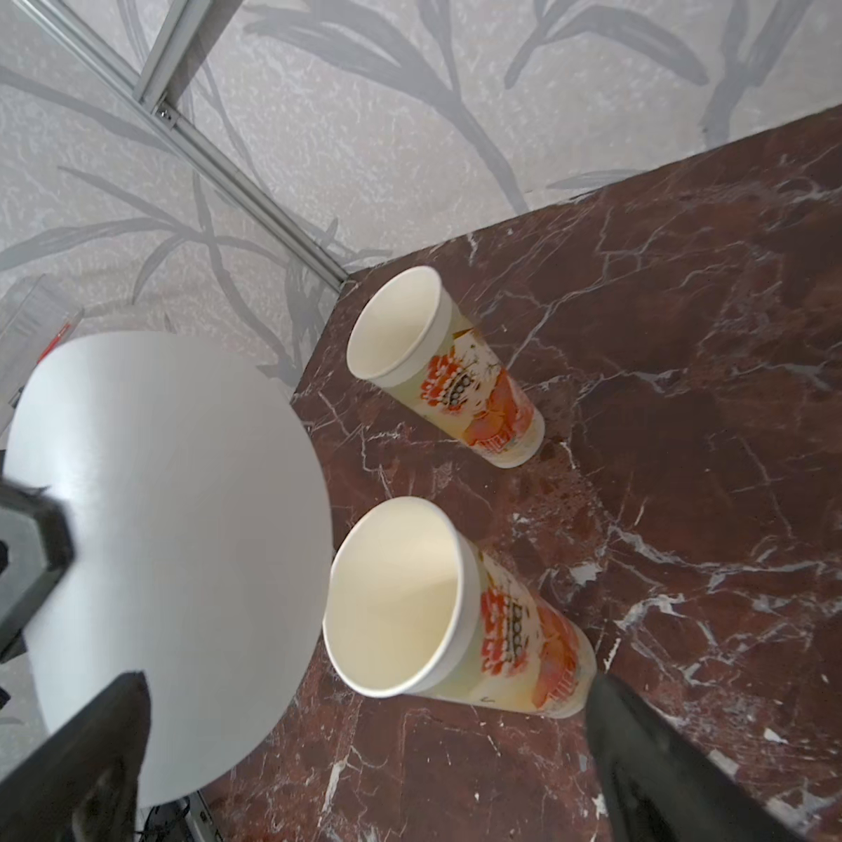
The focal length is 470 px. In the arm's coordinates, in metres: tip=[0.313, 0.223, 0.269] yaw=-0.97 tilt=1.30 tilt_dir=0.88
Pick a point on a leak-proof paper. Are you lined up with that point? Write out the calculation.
Leak-proof paper: at (172, 546)
Going straight down, the gripper lands at: (733, 808)
Offset right in the image ~ -0.041 m
Offset up in the image ~ 0.034 m
Image right, in the arm's axes = (cos(yaw), sin(yaw)) = (cos(-0.97), sin(-0.97)) = (0.565, -0.825)
Image up, in the arm's axes = (-sin(yaw), cos(yaw)) = (0.825, 0.565)
Move = offset right * image right + offset up * image up = -0.041 * (0.565, -0.825) + 0.034 * (0.825, 0.565) = (0.005, 0.053) m
New position = tip + move = (0.313, 0.223) + (0.005, 0.053) = (0.318, 0.276) m
Distance to move = sqrt(0.005**2 + 0.053**2) = 0.053 m
Lined up (within 0.02 m)? 0.053 >= 0.02, so no
